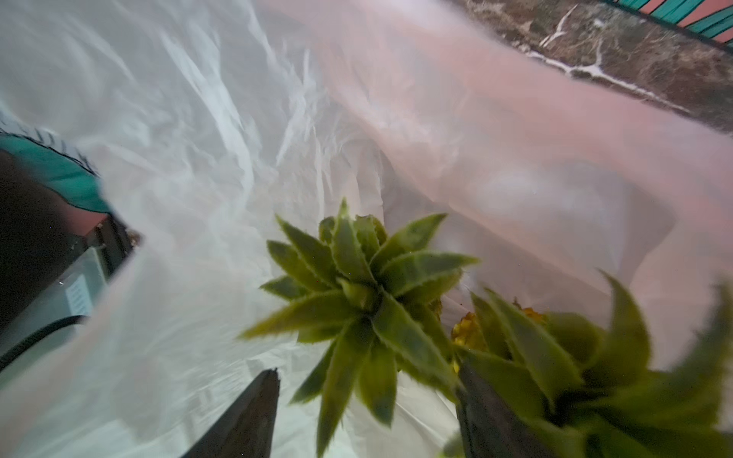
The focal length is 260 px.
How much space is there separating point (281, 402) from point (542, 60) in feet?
1.649

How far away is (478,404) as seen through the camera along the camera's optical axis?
0.240 feet

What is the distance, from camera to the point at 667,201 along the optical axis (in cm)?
25.6

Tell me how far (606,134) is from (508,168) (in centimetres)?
10.6

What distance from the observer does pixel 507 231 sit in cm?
28.4

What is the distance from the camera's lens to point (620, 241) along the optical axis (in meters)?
0.256

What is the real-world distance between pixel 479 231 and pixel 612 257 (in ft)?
0.406

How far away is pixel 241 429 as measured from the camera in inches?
2.75

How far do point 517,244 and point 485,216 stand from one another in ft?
0.143

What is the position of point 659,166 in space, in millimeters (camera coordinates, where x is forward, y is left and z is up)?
(266, -308, 67)

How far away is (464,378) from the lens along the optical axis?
85mm

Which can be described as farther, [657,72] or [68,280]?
[68,280]

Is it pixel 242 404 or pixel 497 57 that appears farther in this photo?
pixel 497 57

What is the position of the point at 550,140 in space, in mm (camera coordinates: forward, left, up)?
(300, -220, 103)

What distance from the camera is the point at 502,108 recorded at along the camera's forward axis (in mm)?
326

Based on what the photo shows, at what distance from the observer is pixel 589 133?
0.291 meters

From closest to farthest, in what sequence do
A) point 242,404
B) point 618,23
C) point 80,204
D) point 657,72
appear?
point 242,404 < point 657,72 < point 618,23 < point 80,204
